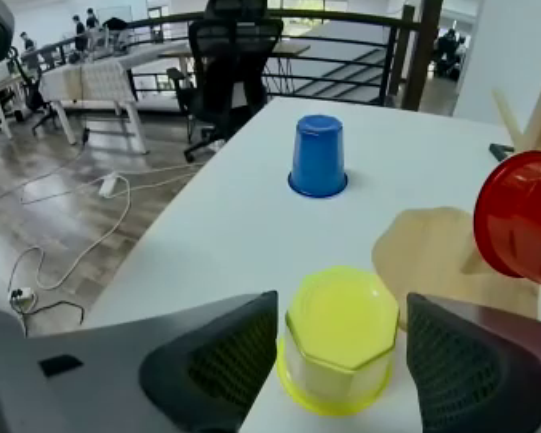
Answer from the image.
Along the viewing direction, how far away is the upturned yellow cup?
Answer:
Approximately 92 mm.
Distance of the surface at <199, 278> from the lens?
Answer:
Approximately 214 mm.
